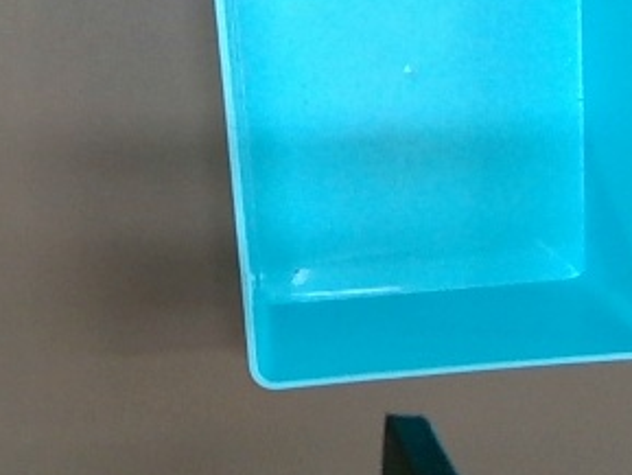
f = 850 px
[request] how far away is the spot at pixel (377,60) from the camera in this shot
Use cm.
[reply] Approx. 54.4 cm
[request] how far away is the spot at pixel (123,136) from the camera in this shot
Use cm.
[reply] Approx. 53.7 cm
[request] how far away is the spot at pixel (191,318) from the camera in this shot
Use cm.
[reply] Approx. 57.9 cm
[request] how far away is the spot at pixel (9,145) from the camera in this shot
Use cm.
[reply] Approx. 53.0 cm
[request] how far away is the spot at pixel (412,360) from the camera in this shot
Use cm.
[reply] Approx. 51.2 cm
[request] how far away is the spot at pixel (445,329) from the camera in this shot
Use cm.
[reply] Approx. 54.4 cm
